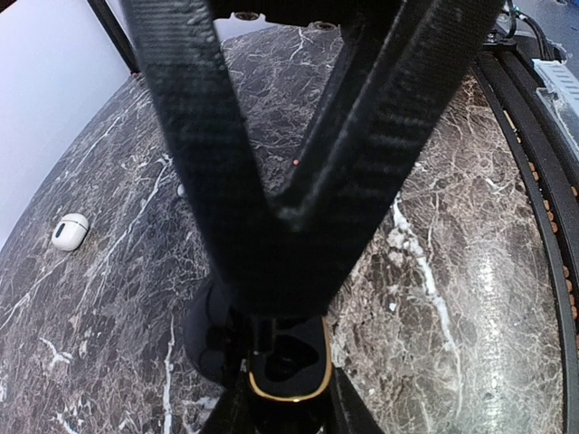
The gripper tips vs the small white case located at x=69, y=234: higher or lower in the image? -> The gripper tips are lower in the image.
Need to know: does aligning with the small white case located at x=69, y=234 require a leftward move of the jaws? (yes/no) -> Yes.
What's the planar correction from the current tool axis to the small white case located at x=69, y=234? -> The gripper should go 23.5 cm left and 4.4 cm down.
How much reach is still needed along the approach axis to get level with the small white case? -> Something like 18.8 cm.
